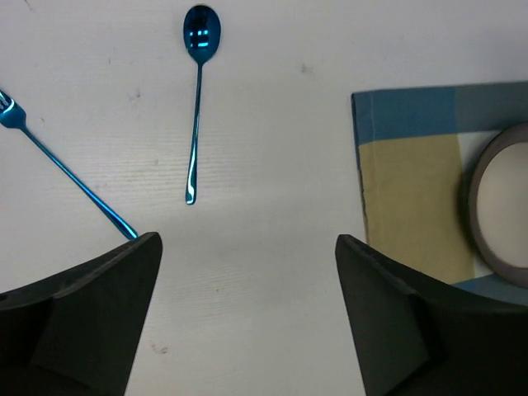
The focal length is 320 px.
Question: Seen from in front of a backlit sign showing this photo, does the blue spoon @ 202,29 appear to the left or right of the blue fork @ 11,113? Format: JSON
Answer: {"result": "right"}

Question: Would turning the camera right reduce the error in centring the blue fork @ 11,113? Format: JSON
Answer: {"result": "no"}

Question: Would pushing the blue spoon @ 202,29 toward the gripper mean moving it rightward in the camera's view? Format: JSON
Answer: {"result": "yes"}

